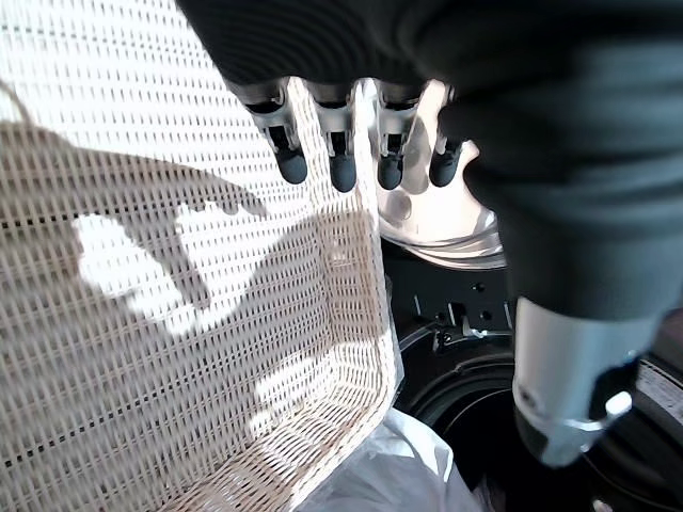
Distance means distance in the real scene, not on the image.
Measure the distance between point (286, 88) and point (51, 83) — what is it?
0.583ft

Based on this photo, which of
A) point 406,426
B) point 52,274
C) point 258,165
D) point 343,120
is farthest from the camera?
point 406,426

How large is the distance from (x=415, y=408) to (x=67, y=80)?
0.43 meters

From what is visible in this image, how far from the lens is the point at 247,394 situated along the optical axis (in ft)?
0.96

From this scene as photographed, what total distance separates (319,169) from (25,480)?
304 millimetres

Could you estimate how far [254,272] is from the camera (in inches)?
11.53

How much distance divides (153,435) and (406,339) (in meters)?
0.30

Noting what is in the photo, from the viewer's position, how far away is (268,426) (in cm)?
30.9

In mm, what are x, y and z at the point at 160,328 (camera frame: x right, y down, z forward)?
(-136, 39, 241)

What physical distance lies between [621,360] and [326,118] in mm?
126

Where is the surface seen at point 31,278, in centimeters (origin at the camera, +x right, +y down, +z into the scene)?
(-18.2, 0.3, 19.0)

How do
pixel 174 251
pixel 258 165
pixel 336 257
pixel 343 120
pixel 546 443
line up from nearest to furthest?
pixel 546 443, pixel 343 120, pixel 174 251, pixel 258 165, pixel 336 257

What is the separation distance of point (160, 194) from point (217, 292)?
0.08 metres

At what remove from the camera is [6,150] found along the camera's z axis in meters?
0.18

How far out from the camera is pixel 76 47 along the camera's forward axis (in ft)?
0.66

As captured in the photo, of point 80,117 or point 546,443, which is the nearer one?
point 546,443

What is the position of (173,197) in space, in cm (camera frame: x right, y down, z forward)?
(-12.8, -5.5, 24.2)

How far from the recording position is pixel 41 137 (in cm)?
19.1

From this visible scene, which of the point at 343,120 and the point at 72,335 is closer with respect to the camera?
the point at 343,120

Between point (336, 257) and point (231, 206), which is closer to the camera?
point (231, 206)

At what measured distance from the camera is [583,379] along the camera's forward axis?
0.07m

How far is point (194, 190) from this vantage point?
0.25 metres

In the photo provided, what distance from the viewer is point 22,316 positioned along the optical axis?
0.19m
